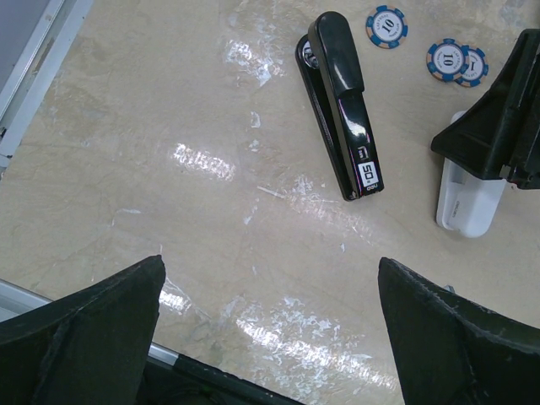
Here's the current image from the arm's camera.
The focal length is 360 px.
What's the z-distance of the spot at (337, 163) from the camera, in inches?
12.6 in.
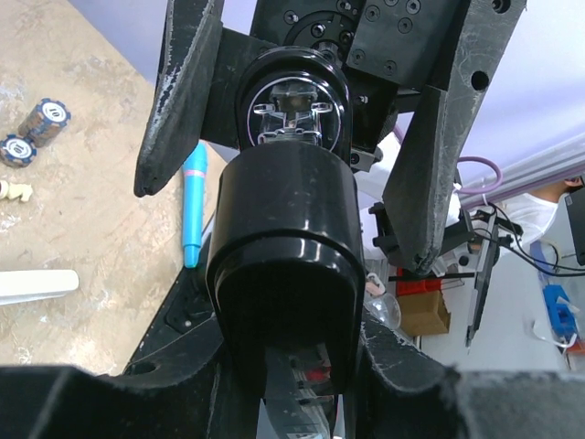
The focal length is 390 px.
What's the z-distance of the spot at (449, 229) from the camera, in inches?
17.7 in.
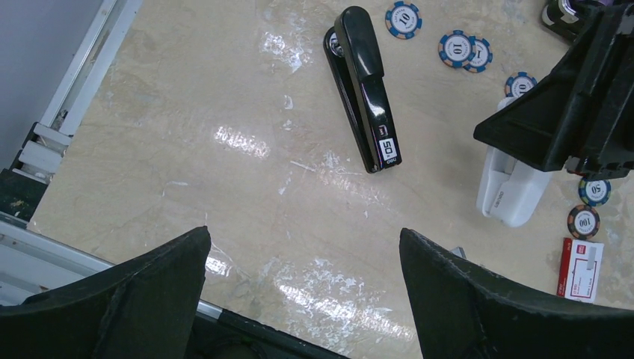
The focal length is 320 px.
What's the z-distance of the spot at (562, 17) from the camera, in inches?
13.2 in.
